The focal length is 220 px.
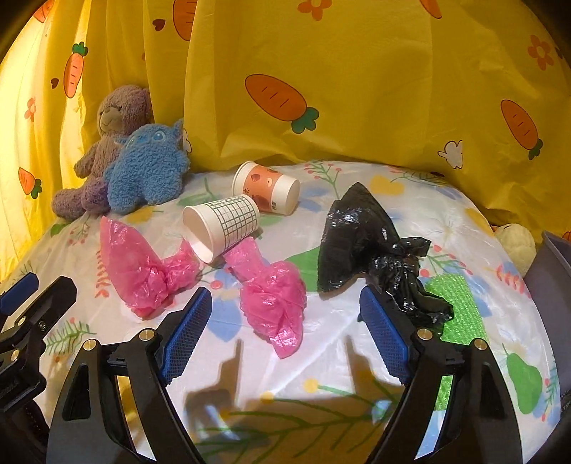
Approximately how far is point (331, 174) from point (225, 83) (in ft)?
0.840

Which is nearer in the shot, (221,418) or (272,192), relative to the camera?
(221,418)

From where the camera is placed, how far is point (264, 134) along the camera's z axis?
0.426 meters

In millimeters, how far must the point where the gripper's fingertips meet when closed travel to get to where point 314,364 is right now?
72

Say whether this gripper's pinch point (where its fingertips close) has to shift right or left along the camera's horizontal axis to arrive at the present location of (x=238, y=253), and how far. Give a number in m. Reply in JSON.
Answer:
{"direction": "left", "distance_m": 0.046}

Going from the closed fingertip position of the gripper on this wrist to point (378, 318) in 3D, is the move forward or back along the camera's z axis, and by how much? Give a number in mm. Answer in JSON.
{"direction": "back", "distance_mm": 43}

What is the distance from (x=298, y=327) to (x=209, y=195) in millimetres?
290

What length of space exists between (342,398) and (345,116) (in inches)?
16.23

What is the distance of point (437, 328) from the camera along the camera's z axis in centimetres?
11.4

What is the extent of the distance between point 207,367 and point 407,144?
1.401ft

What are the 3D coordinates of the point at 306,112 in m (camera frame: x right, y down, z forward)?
(0.045, -0.245, 0.396)

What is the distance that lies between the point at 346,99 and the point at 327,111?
0.052 meters

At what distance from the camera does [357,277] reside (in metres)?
0.217

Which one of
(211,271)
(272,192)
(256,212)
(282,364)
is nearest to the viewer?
(282,364)

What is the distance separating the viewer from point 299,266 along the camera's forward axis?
236 mm

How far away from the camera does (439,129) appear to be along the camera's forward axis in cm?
26.6

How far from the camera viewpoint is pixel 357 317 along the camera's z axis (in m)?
0.178

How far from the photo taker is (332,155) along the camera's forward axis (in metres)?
0.420

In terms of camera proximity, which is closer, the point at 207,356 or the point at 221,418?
the point at 221,418

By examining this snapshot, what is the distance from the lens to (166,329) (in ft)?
0.247

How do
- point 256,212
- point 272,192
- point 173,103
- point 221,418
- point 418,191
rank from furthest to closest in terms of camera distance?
point 173,103 > point 418,191 > point 272,192 > point 256,212 > point 221,418

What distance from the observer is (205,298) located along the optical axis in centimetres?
10.5

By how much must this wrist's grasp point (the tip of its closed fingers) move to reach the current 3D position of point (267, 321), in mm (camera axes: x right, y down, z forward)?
(-13, 28, 22)

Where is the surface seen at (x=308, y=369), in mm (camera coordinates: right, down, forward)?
(19, 104, 145)

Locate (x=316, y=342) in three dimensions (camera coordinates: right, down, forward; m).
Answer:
(0.026, 0.090, 0.164)

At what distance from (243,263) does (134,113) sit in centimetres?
50.7

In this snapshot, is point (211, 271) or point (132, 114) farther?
point (132, 114)
